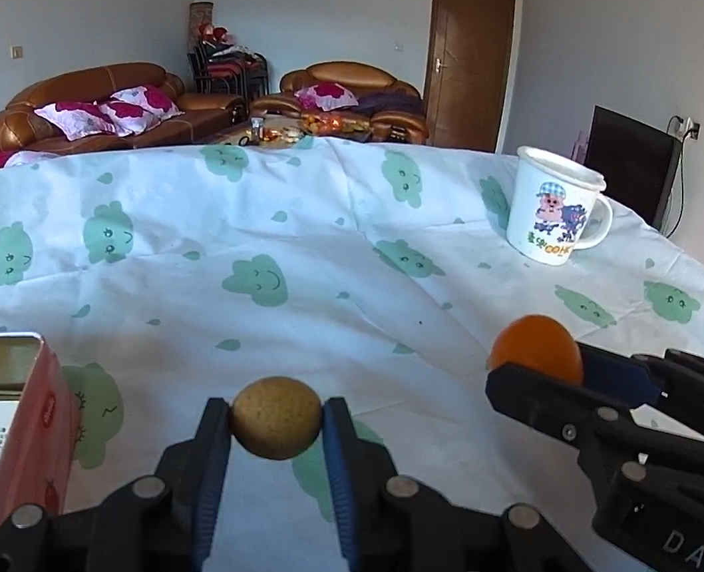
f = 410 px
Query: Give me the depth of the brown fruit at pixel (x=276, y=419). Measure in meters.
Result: 0.10 m
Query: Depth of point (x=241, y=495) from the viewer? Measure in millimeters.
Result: 144 mm
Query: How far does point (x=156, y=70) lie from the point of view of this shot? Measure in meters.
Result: 2.92 m
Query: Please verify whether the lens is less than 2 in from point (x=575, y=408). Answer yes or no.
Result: No
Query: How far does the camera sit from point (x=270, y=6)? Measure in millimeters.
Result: 3555 mm
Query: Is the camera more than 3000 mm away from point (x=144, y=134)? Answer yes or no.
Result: No
